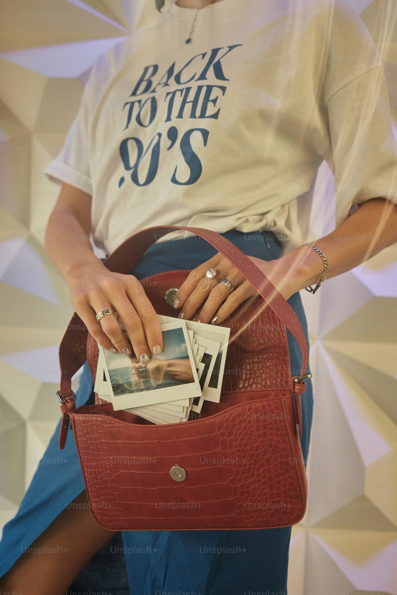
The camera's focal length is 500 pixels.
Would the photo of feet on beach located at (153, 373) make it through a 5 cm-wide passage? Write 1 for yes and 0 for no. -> 0
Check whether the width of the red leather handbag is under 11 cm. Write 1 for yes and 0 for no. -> 0
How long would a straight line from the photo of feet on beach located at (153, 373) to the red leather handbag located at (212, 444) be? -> Around 9.2 cm, point to point.
